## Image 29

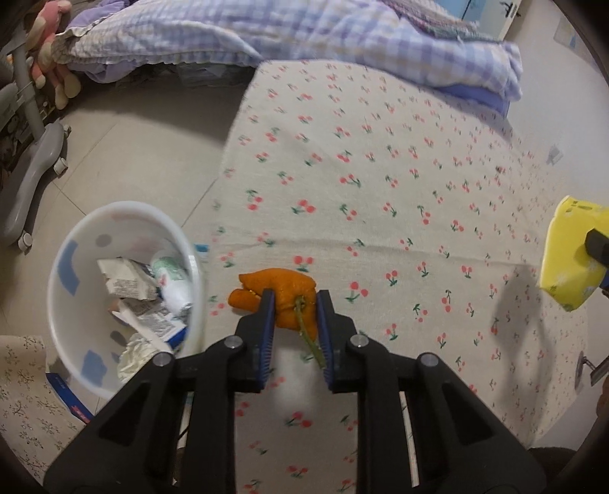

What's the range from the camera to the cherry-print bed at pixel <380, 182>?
Roughly 19.7cm.
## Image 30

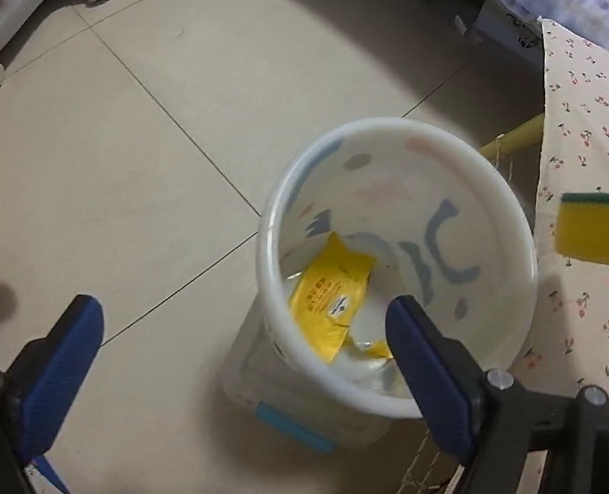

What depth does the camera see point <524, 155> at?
About 66.8cm from the camera.
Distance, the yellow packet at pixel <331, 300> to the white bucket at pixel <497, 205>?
Just about 18.2cm.
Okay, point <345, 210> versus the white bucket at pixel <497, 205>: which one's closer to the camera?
That would be the white bucket at pixel <497, 205>.
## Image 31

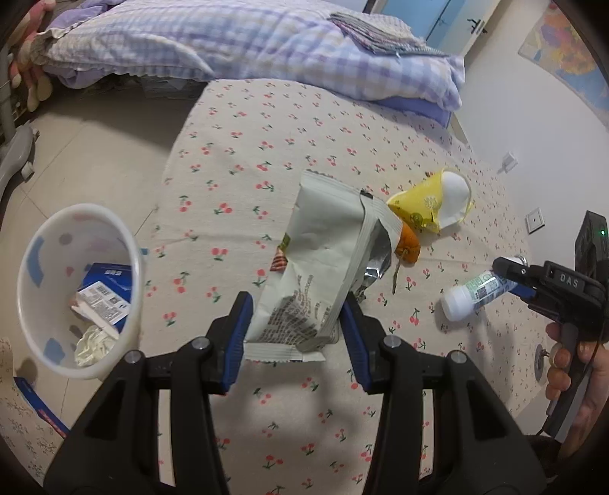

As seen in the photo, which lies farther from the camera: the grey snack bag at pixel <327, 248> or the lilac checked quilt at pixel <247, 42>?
the lilac checked quilt
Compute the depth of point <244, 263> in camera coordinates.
Its depth is about 19.2cm.
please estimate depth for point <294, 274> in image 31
Around 11.1cm.
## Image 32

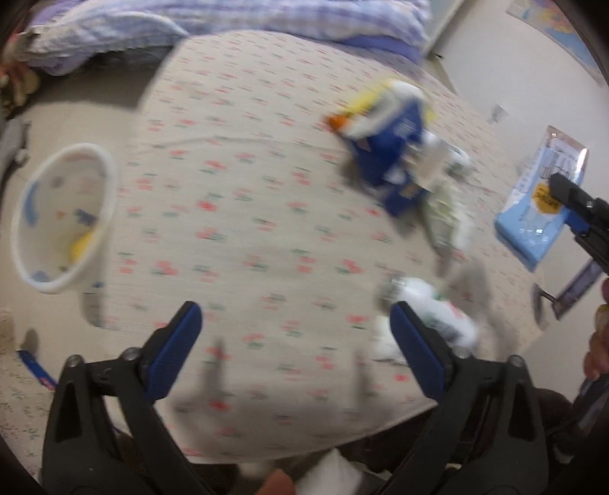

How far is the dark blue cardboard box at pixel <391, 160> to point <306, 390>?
Close to 20.7cm.
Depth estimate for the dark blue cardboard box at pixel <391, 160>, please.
19.3cm from the camera.
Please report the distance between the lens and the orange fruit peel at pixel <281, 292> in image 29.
Around 12.3cm.
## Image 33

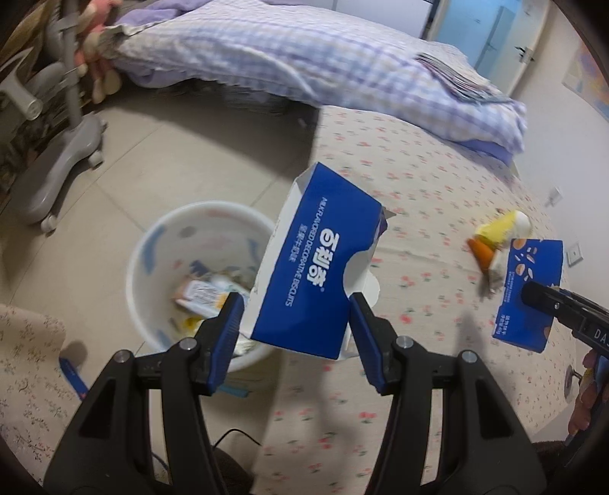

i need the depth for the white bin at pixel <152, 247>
Somewhere near 23.5cm.
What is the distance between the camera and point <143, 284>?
Roughly 22.2cm from the viewpoint.
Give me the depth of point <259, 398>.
Approximately 41.2cm.
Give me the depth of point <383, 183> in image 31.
It's 28.0cm away.
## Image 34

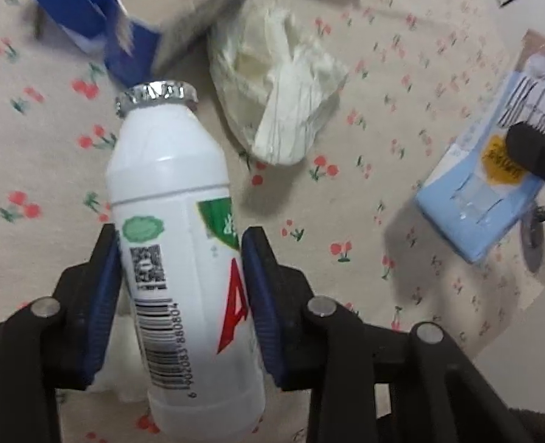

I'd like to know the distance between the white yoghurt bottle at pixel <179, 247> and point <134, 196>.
roughly 1.8cm
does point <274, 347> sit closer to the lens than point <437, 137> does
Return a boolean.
true
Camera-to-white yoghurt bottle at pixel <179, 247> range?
Approximately 9.6cm.
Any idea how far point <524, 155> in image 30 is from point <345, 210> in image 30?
Just about 53.3cm.
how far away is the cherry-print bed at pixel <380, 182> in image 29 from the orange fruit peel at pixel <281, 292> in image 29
Estimated: 13.7cm.
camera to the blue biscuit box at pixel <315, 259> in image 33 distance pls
Its depth is about 10.9cm.
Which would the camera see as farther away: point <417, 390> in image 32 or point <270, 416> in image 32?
Point <417, 390> in image 32, it's more distant.
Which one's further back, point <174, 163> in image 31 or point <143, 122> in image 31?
Point <143, 122> in image 31, it's more distant.
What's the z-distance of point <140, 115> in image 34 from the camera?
Around 9.8cm.
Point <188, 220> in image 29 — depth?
The depth is 51.4cm.
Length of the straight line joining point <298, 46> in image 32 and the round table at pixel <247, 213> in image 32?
I get 33.9cm.
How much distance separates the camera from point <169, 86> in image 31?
Close to 65.4cm.
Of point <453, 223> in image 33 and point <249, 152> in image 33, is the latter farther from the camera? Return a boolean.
true
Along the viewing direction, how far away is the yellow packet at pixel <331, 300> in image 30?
The depth is 37.3cm.
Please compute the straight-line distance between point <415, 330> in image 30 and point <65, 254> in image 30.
Approximately 52.8cm.
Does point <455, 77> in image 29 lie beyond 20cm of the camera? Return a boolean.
true
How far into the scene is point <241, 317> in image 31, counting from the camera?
9.1cm, roughly.
